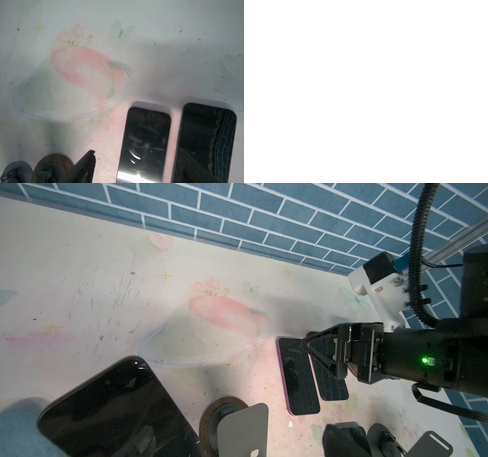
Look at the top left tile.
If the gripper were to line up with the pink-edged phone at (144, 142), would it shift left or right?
Going by the photo, right.
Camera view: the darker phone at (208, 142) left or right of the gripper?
Right, judging by the image.
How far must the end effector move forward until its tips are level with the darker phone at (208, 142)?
4.4 cm.
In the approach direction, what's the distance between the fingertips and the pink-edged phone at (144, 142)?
5.4 cm along the approach axis.
